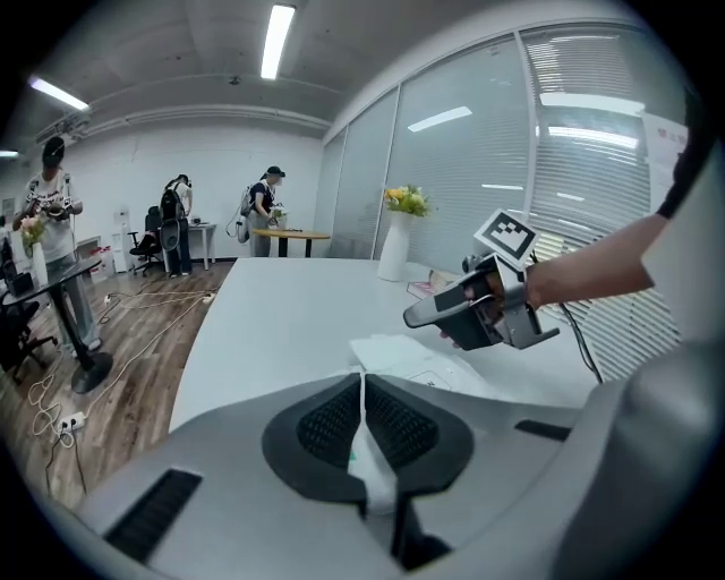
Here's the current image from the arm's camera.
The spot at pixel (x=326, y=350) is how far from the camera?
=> approx. 0.229 metres
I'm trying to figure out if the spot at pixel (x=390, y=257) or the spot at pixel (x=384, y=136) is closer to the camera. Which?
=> the spot at pixel (x=390, y=257)
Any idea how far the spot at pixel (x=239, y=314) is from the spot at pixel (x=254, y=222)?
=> approx. 2.342 metres
